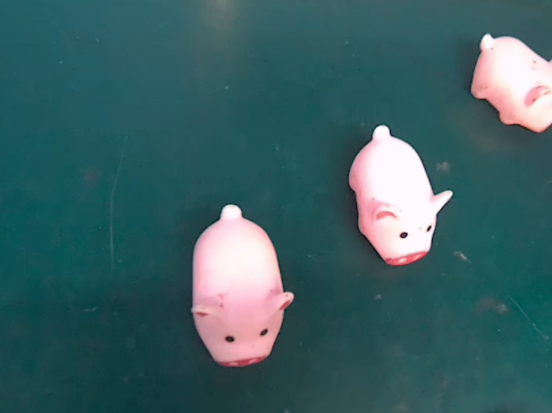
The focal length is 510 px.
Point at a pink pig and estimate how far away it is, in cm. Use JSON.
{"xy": [240, 297], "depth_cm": 16.8}
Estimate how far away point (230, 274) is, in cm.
17.1
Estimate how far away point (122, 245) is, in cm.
18.9
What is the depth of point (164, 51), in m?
0.22
